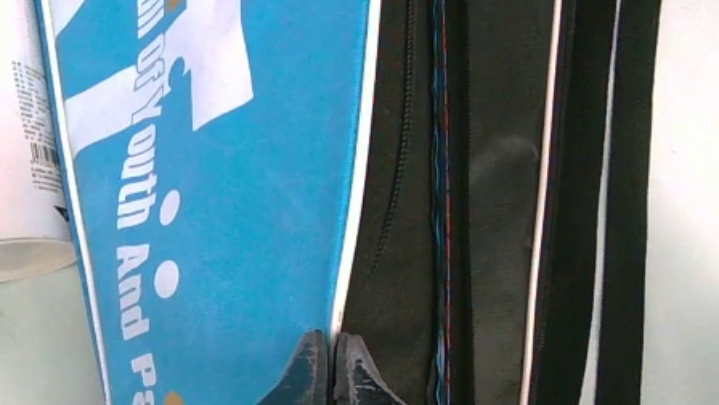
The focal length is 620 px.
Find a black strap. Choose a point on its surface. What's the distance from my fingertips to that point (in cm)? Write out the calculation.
Where the fingertips would meet: at (331, 343), depth ≈ 14.9 cm
Black strap: at (620, 357), depth ≈ 27.9 cm
Forward = object depth − fingertip depth = 27.9 − 14.9 = 13.0 cm
Right of the fingertips ≈ 12.9 cm
Down from the fingertips ≈ 2.2 cm
Distance = √(forward² + right² + down²) = √(13.0² + 12.9² + 2.2²) = 18.4 cm
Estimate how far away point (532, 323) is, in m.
0.257
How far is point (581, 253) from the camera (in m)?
0.285
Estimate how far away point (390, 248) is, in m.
0.251
